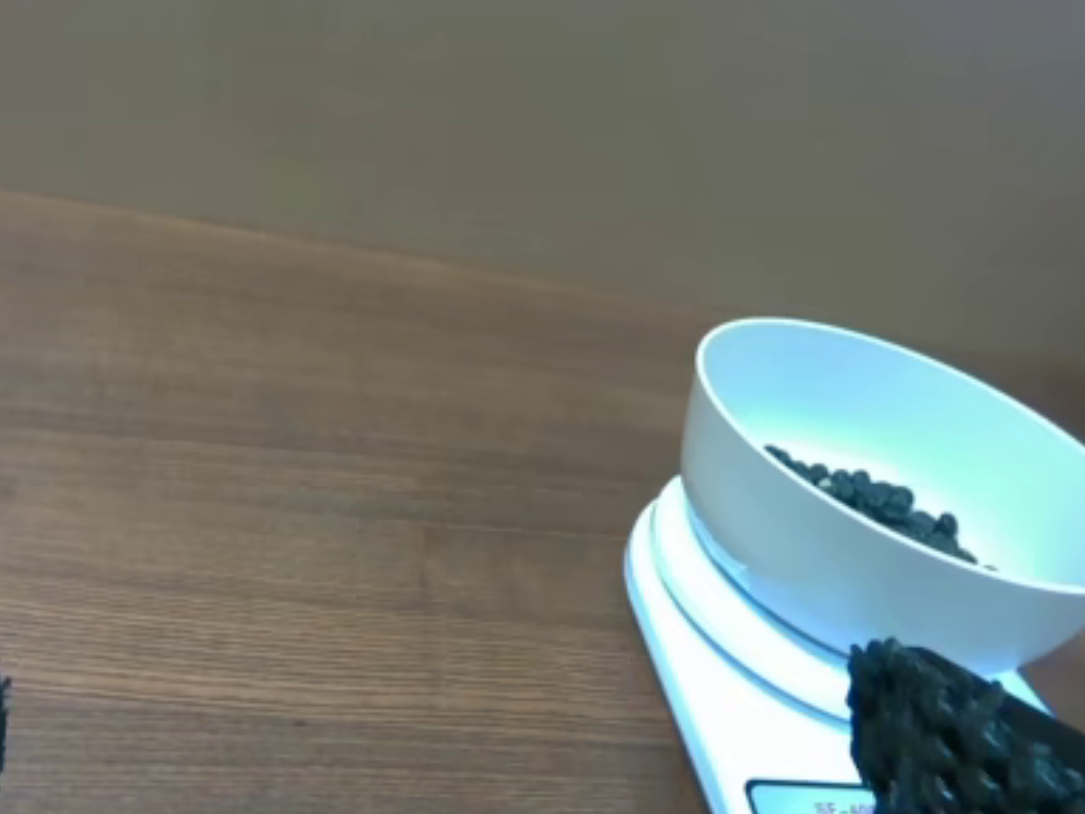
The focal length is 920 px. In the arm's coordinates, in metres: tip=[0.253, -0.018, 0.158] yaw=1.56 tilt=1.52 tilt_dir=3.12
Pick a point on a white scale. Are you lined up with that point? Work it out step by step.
White scale: at (744, 674)
Where the gripper would land if it went straight down: below the picture
Gap right in the picture ≈ 0.137 m
Gap up in the picture ≈ 0.158 m
Picture right, in the arm's axes = (cos(yaw), sin(yaw)) = (cos(1.56), sin(1.56)) = (0.011, 1.000)
Picture up, in the arm's axes = (-sin(yaw), cos(yaw)) = (-1.000, 0.011)
Move = gap right × picture right + gap up × picture up = 0.137 × (0.011, 1.000) + 0.158 × (-1.000, 0.011) = (-0.156, 0.139) m
New position = tip + move = (0.253, -0.018) + (-0.156, 0.139) = (0.097, 0.121) m
Distance to move = √((-0.156)² + 0.139²) = 0.209 m
Lined up (within 0.02 m)? 0.209 ≥ 0.02, so no
